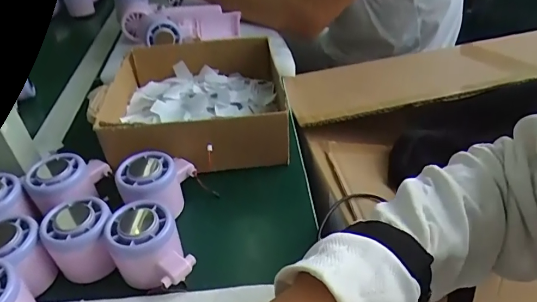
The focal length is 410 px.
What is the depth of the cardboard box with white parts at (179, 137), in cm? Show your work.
Edge pixels: (93, 125), (288, 106)
Actual span ≈ 24.0 cm
Span in the image = √((288 - 93)² + (125 - 106)²) = 196 px
Depth = focal length × actual span / span in the image = 410 × 24.0 / 196 = 50.2 cm
